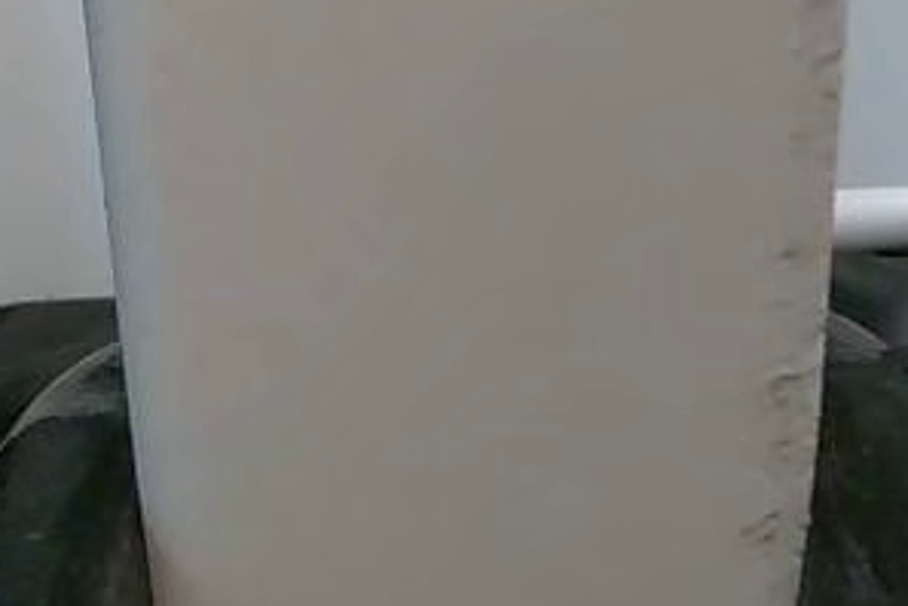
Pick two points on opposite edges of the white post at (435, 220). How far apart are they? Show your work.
True span ≈ 3.5 cm
Edge pixels: (114, 220), (826, 220)
Apparent span = 826 − 114 = 712 px
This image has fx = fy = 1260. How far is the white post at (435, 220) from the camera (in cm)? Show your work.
Distance = focal length × true span ÷ apparent span = 1260 × 3.5 ÷ 712 = 6.2 cm
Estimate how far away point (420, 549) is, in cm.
6.5
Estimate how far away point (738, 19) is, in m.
0.059
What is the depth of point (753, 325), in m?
0.063
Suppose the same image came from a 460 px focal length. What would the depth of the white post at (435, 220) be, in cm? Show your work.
Distance = focal length × true span ÷ apparent span = 460 × 3.5 ÷ 712 = 2.3 cm
